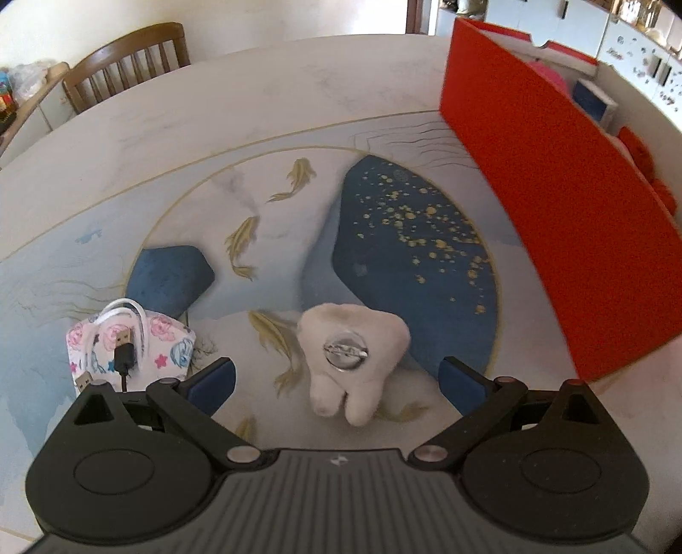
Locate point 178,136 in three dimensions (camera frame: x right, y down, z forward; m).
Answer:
(-0.168, -0.156, 0.281)

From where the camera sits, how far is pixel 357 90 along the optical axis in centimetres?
31.2

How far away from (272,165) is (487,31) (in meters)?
0.238

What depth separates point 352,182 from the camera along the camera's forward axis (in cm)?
23.3

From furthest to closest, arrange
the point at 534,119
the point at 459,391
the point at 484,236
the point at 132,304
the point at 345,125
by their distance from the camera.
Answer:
the point at 345,125 > the point at 484,236 > the point at 132,304 > the point at 534,119 > the point at 459,391

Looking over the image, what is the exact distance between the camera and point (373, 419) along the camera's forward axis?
0.151 m

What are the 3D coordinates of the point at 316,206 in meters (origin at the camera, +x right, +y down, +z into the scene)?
(-0.015, -0.054, 0.222)

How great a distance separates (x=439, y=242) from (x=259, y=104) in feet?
0.810

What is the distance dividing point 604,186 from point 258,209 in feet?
0.723

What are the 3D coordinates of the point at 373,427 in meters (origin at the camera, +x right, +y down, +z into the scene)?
(0.018, 0.073, 0.149)

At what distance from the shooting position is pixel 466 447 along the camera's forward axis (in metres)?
0.062

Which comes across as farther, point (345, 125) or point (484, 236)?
point (345, 125)

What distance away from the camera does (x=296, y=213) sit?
0.219m

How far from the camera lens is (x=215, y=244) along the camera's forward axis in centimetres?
20.8

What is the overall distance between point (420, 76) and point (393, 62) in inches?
2.16

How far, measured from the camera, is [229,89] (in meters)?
0.327

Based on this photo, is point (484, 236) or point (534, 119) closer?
point (534, 119)

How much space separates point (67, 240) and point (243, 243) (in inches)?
7.59

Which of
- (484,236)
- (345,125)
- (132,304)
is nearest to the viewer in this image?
(132,304)

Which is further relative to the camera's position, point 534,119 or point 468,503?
point 534,119

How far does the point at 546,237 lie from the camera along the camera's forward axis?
17.4 centimetres

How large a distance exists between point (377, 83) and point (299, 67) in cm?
11.3

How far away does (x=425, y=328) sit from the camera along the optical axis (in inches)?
6.89
